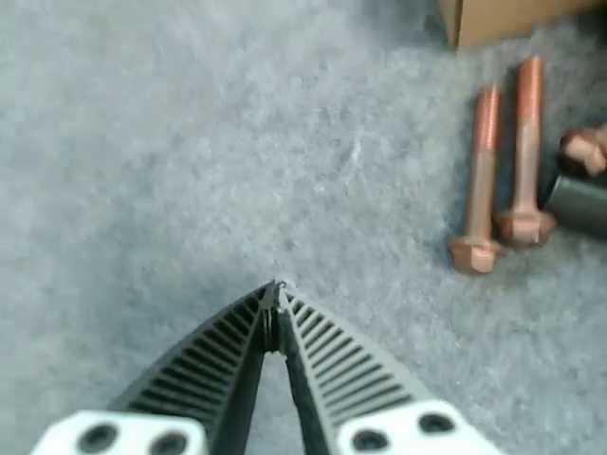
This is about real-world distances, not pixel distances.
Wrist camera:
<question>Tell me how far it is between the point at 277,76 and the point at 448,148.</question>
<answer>approximately 88 millimetres</answer>
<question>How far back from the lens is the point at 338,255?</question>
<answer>approximately 182 millimetres</answer>
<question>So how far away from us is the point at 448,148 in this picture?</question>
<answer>approximately 177 millimetres</answer>
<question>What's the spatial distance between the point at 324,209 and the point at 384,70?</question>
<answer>approximately 68 millimetres</answer>
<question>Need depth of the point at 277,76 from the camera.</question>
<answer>approximately 208 millimetres</answer>
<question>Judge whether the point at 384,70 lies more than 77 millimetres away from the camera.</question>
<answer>yes</answer>
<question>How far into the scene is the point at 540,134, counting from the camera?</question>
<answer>approximately 161 millimetres</answer>
